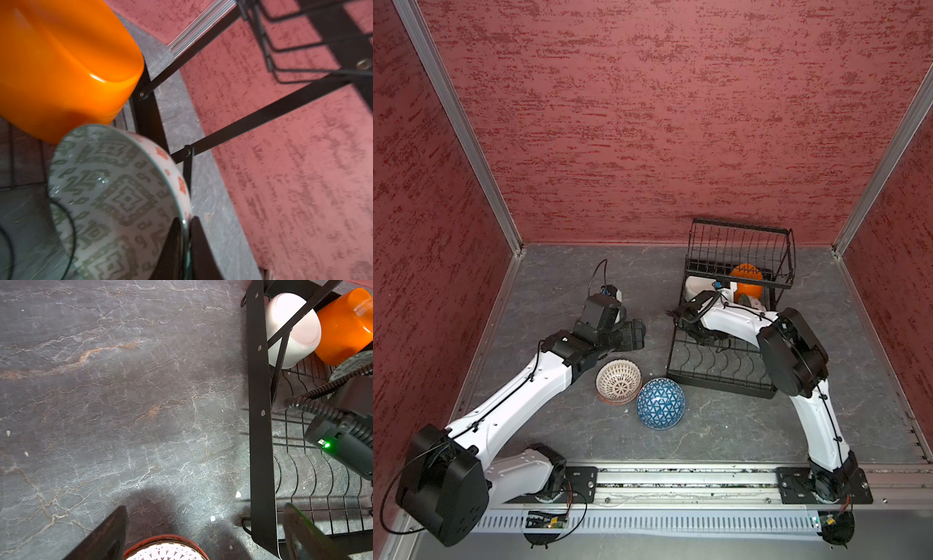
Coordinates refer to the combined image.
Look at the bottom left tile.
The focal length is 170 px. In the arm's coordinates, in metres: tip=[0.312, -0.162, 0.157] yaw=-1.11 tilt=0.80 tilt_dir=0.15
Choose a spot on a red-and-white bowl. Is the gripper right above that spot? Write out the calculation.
Red-and-white bowl: pixel (166, 556)
Spot straight below the gripper: (169, 489)
Error right in the image ≈ -0.008 m
Error up in the image ≈ -0.047 m
Image right, in the arm's axes = (cos(yaw), sin(yaw)) = (cos(-1.11), sin(-1.11)) = (0.445, -0.896)
Image up, in the arm's axes = (-sin(yaw), cos(yaw)) = (0.896, 0.445)
Move = error right × image right + error up × image up = -0.008 × (0.445, -0.896) + (-0.047) × (0.896, 0.445) = (-0.046, -0.014) m
Goal = tip + move = (0.312, -0.162) + (-0.046, -0.014) = (0.266, -0.176) m
Distance to move = √((-0.046)² + (-0.014)²) = 0.048 m
Lined up (within 0.02 m)? 0.048 ≥ 0.02, so no
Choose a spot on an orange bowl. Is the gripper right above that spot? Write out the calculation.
Orange bowl: pixel (347, 325)
Spot straight below the gripper: (169, 489)
Error right in the image ≈ 0.274 m
Error up in the image ≈ 0.239 m
Image right, in the arm's axes = (cos(yaw), sin(yaw)) = (cos(-1.11), sin(-1.11)) = (0.445, -0.896)
Image up, in the arm's axes = (-sin(yaw), cos(yaw)) = (0.896, 0.445)
Move = error right × image right + error up × image up = 0.274 × (0.445, -0.896) + 0.239 × (0.896, 0.445) = (0.336, -0.139) m
Goal = tip + move = (0.312, -0.162) + (0.336, -0.139) = (0.648, -0.301) m
Distance to move = √(0.336² + (-0.139)²) = 0.364 m
Lined up (within 0.02 m)? 0.364 ≥ 0.02, so no
